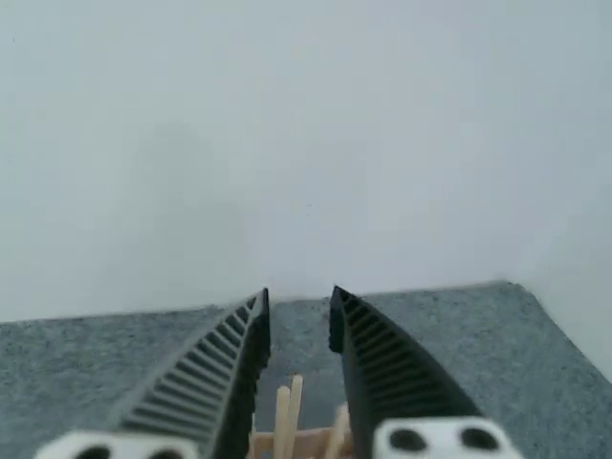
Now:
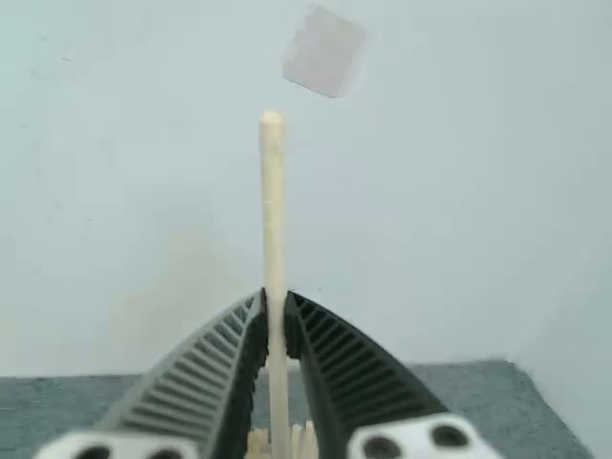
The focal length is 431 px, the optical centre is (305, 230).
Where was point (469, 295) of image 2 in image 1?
[479, 214]
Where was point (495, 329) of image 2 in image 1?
[504, 249]
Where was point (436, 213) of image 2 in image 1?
[448, 116]
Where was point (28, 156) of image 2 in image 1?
out of view
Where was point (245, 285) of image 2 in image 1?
[222, 212]
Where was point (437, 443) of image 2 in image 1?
on the gripper
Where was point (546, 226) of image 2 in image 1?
[570, 129]
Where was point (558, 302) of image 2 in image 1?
[573, 217]
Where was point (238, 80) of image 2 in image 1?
out of view
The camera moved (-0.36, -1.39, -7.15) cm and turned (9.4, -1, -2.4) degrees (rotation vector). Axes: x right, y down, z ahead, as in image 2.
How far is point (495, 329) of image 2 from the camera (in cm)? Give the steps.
In image 1: (504, 249)
Lens distortion: small
Corrected for the turn = (504, 249) rotated by (-9.4, 1, 2.4) degrees = (515, 330)
Disparity in x = 515 - 495 = 20 px
Pixels from centre = 515 - 305 = 210 px
Depth = (focal length × move right - pixels from centre × move ahead) / disparity = (431 × (-0.36) - 210 × (-7.15)) / 20 = (-155.16 - (-1501.5)) / 20 = 1346.34 / 20 = 67.3 cm
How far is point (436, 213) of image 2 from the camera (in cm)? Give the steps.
In image 1: (448, 116)
Lens distortion: small
Corrected for the turn = (448, 116) rotated by (-9.4, 1, 2.4) degrees = (455, 195)
Disparity in x = 455 - 436 = 19 px
Pixels from centre = 455 - 305 = 150 px
Depth = (focal length × move right - pixels from centre × move ahead) / disparity = (431 × (-0.36) - 150 × (-7.15)) / 19 = (-155.16 - (-1072.5)) / 19 = 917.34 / 19 = 48.3 cm
